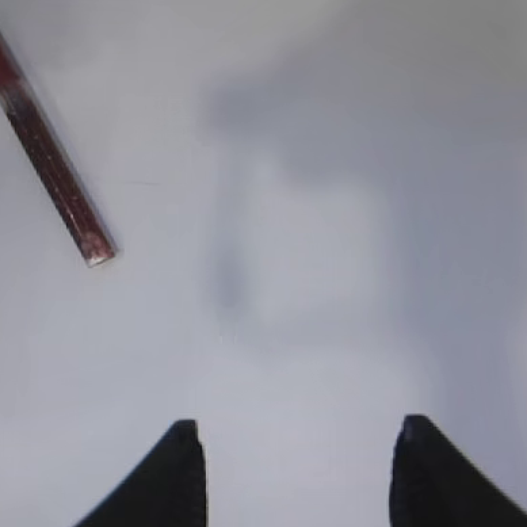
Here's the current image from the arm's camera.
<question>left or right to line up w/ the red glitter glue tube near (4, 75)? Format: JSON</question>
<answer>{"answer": "left"}</answer>
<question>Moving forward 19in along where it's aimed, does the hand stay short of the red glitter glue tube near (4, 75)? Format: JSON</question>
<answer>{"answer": false}</answer>
